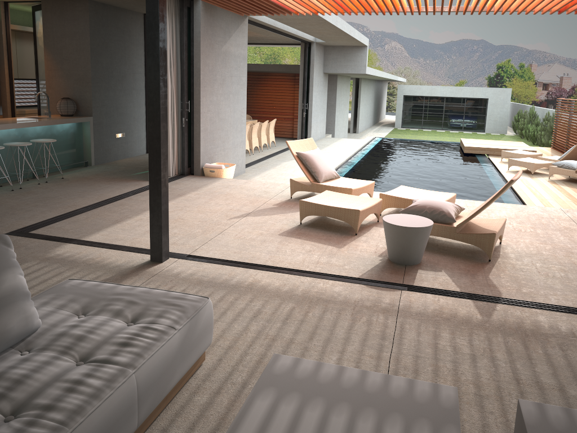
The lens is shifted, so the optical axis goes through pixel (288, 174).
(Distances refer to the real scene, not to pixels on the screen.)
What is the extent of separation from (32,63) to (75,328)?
31.9 ft

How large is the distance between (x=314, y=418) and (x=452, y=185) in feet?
28.9

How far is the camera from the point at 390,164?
12620 mm

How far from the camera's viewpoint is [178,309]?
2.67 m

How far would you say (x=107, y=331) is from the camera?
2.42 meters

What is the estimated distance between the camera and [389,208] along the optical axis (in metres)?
6.80

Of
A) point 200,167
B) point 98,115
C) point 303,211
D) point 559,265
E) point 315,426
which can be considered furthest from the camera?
point 98,115

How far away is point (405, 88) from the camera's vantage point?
105 ft

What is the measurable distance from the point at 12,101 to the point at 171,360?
9024mm

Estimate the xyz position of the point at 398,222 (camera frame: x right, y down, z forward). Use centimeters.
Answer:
(102, 45, 464)

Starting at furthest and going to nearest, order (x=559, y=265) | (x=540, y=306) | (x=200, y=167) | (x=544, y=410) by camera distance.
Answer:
(x=200, y=167) → (x=559, y=265) → (x=540, y=306) → (x=544, y=410)

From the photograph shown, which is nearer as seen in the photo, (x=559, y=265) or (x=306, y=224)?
(x=559, y=265)

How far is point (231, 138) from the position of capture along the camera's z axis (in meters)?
9.93

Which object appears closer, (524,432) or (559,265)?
(524,432)

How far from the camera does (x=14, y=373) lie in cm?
204

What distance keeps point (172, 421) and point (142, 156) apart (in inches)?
340

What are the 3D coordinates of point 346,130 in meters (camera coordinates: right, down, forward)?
(2.74, -2.07, 23.37)

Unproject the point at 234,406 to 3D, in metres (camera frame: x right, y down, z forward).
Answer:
(-0.28, 1.17, 2.53)

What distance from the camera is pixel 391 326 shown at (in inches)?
135

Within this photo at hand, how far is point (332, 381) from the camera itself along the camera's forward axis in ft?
7.67

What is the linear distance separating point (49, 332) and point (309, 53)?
1471 cm

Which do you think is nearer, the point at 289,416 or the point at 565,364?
the point at 289,416

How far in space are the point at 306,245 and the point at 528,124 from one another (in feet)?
80.5
